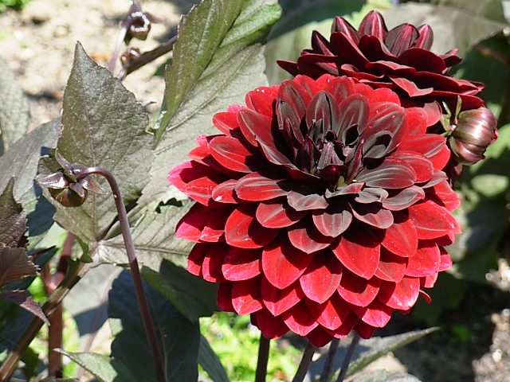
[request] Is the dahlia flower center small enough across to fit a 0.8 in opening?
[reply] no
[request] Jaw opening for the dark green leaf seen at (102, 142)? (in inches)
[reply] Somewhere near 1.6 in.
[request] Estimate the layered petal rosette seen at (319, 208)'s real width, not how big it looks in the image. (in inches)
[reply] Just about 4.2 in.
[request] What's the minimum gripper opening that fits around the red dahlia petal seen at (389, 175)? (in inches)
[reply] 0.5 in wide.
